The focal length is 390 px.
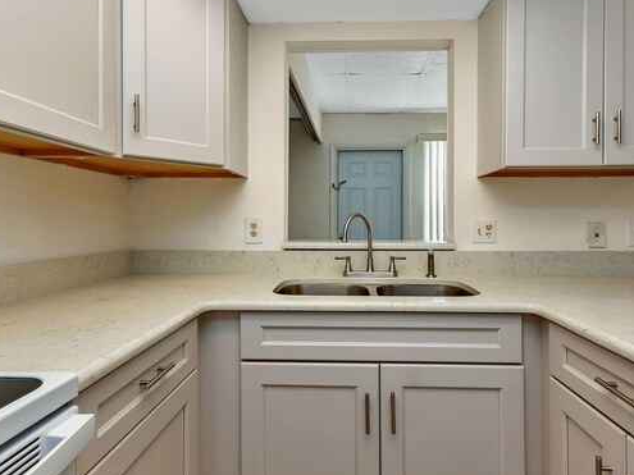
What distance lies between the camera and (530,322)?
1.19 metres

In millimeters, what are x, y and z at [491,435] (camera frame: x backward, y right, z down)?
(-1192, 545, 617)

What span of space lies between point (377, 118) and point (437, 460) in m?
3.66

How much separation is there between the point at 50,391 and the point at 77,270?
3.40 feet

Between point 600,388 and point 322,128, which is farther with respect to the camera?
point 322,128

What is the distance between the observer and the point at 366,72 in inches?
117

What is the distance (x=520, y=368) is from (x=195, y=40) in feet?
5.26

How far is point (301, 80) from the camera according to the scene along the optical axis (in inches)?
106

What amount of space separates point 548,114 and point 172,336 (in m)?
1.53

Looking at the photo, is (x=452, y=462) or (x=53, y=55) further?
(x=452, y=462)

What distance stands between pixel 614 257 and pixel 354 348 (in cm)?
133

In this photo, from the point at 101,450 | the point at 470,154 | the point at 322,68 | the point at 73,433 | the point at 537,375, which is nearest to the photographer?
the point at 73,433

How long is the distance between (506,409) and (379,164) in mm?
3420

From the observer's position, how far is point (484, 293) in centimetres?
133

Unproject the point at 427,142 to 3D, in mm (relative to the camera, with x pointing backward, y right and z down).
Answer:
(-4136, 1203, -1031)

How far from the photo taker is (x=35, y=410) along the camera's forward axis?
0.58m

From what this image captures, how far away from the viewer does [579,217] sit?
173 centimetres

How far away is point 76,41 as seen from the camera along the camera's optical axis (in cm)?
109

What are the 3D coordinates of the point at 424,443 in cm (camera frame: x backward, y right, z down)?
(-121, 34, 64)

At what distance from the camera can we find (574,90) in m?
1.42

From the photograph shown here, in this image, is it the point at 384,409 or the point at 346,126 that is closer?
the point at 384,409

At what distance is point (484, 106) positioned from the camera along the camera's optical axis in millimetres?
1668

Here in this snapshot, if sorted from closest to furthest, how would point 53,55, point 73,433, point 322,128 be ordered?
1. point 73,433
2. point 53,55
3. point 322,128
